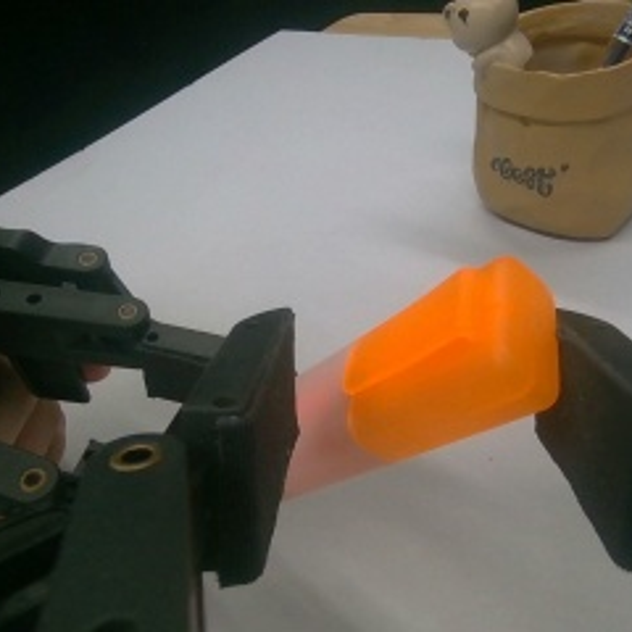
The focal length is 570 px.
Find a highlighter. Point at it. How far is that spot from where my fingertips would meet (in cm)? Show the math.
Where the fingertips would meet: at (401, 349), depth ~ 11.2 cm
Highlighter: at (446, 372), depth ~ 8.5 cm
Ahead = object depth - fingertip depth = 8.5 - 11.2 = -2.7 cm
Right of the fingertips ~ 0.5 cm
Down from the fingertips ~ 0.2 cm
Straight-line distance = sqrt(ahead**2 + right**2 + down**2) = sqrt((-2.7)**2 + 0.5**2 + 0.2**2) = 2.8 cm
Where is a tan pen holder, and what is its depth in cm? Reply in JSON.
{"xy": [570, 114], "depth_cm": 21.3}
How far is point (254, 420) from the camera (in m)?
0.072
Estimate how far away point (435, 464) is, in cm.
19.3
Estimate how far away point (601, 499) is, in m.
0.079
